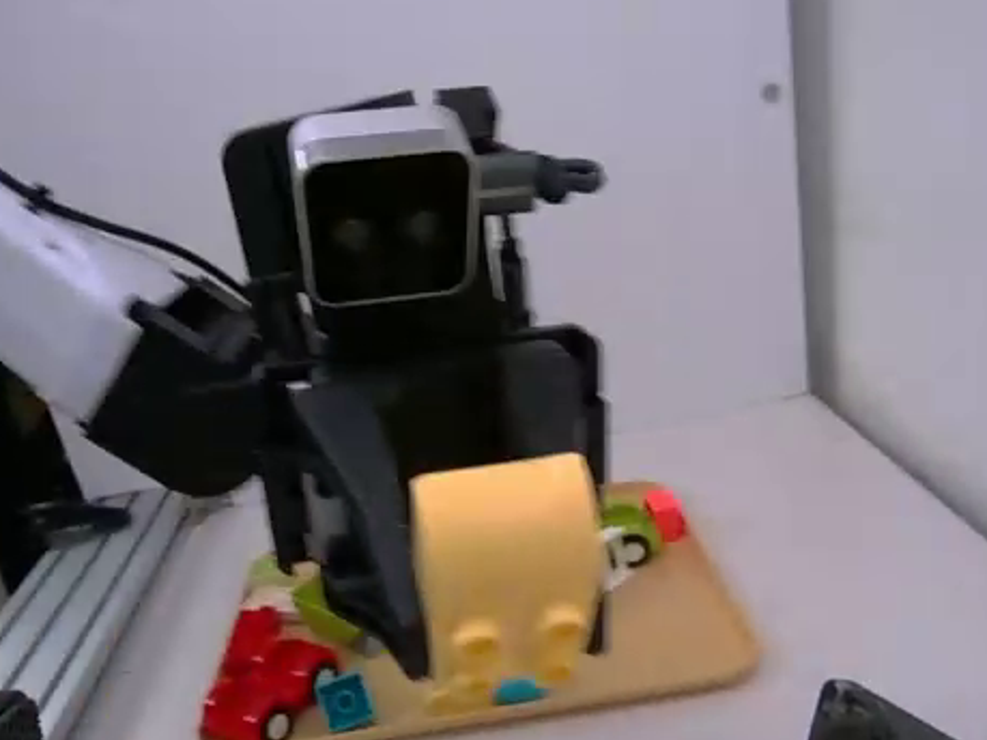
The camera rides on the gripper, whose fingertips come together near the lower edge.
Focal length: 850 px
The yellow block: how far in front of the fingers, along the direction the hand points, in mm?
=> The yellow block is 55 millimetres ahead.
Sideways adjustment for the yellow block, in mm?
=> Something like 15 millimetres right.
